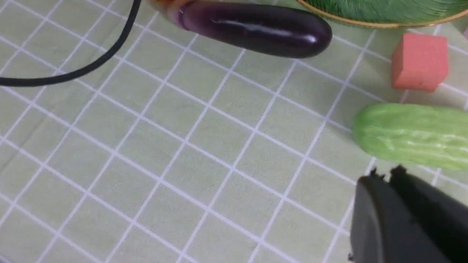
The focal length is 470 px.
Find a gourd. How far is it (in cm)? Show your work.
Position in the image: (436, 136)
Endpoints: (434, 167), (442, 106)
Size in pixels = sqrt((442 - 434)^2 + (167 - 106)^2) = 62 px
Physical size: about 4.6 cm
Depth = focal length * physical size / size in pixels = 470 * 4.6 / 62 = 34.9 cm
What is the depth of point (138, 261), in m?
0.376
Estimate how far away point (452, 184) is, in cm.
38.0
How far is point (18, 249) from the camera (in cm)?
38.9
